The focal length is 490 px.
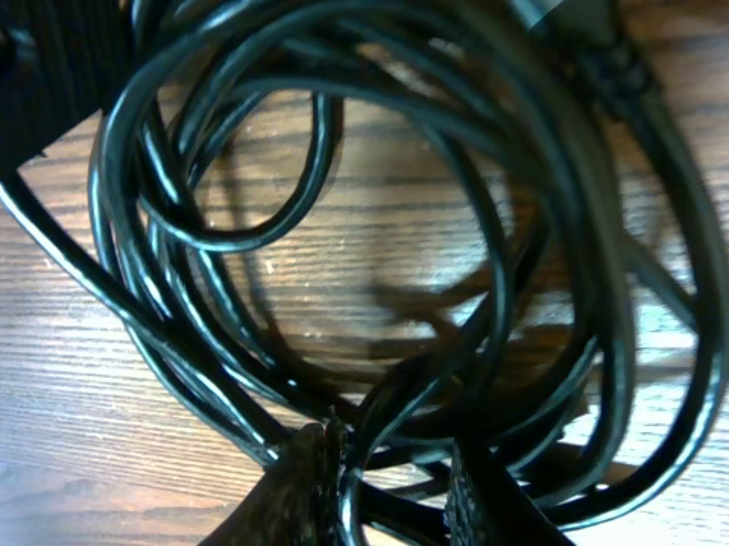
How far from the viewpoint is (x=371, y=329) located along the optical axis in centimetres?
11.9

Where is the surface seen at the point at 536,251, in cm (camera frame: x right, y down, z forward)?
(3.3, -0.4, 9.1)

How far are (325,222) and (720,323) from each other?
0.077 m

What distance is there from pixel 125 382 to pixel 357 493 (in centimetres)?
9.8

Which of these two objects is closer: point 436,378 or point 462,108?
point 462,108

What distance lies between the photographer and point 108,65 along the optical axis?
82 mm

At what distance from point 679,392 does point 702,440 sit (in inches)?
0.59

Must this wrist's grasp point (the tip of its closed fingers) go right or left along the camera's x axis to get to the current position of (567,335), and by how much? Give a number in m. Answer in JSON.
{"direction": "right", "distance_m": 0.036}

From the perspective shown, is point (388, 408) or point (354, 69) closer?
point (354, 69)

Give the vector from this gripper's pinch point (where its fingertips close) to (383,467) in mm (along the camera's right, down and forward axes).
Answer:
(-2, 12, 23)

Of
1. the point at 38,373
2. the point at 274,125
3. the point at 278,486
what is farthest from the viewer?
the point at 38,373

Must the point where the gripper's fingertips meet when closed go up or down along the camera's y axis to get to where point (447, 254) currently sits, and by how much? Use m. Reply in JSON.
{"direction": "up", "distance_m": 0.038}

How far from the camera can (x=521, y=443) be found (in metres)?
0.104

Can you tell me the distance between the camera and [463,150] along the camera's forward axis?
8.7 cm

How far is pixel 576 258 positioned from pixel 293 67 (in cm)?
6.0

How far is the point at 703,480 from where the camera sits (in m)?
0.109

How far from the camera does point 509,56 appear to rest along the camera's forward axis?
2.85 inches

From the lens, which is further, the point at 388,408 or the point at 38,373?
the point at 38,373

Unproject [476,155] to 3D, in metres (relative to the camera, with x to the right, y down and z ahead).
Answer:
(0.021, -0.022, 0.089)

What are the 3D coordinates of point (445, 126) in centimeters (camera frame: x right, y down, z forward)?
(1.4, -2.5, 8.2)

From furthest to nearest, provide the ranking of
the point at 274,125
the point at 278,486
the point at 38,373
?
1. the point at 38,373
2. the point at 274,125
3. the point at 278,486

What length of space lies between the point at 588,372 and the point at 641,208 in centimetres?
3.7

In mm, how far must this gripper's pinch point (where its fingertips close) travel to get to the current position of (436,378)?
19

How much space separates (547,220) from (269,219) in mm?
56

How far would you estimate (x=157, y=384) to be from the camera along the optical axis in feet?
0.525

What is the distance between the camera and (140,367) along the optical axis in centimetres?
15.8

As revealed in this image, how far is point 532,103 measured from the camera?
0.243 ft
